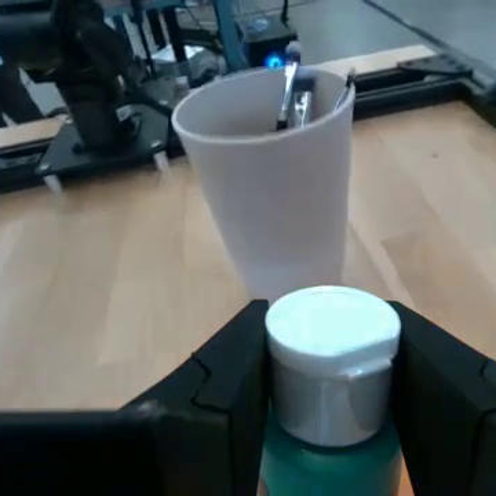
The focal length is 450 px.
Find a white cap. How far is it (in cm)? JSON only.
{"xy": [331, 323], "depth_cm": 8.7}
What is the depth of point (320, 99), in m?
0.234
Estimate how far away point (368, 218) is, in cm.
33.1
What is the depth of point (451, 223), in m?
0.311
